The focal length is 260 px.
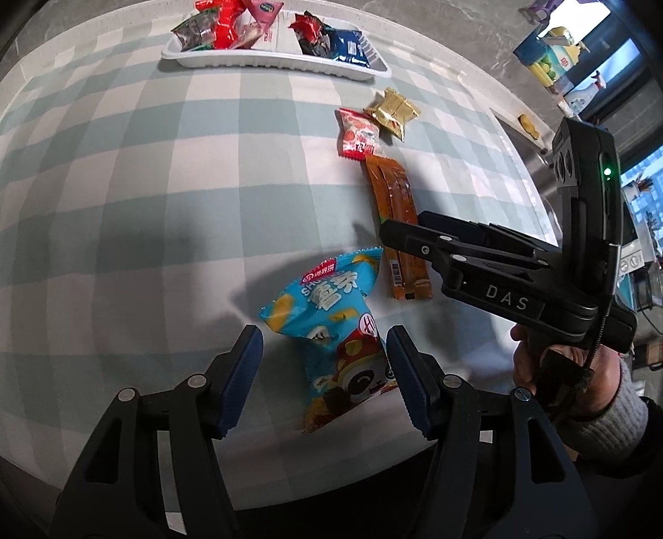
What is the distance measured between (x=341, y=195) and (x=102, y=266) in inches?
7.25

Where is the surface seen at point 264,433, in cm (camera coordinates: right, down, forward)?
(-3.5, 9.7, 13.4)

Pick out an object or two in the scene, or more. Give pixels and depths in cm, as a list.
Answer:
- checked cloth [166, 207]: 15.0 cm

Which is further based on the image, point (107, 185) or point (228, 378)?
point (107, 185)

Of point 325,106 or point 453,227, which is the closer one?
point 453,227

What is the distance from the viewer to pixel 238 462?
122 millimetres

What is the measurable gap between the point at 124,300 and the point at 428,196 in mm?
268

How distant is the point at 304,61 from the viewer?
207 millimetres

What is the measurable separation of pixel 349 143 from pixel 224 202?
119 mm

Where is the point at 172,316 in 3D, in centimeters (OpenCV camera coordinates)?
(-9.0, 2.6, 13.6)

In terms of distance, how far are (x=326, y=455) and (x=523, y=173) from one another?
0.560 meters

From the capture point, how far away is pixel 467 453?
0.044 meters

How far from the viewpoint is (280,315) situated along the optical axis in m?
0.124

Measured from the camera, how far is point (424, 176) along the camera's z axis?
0.785 ft

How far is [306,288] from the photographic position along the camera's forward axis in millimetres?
130

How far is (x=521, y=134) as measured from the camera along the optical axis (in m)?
0.548

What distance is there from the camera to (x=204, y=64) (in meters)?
0.188

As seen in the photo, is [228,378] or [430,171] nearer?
[228,378]
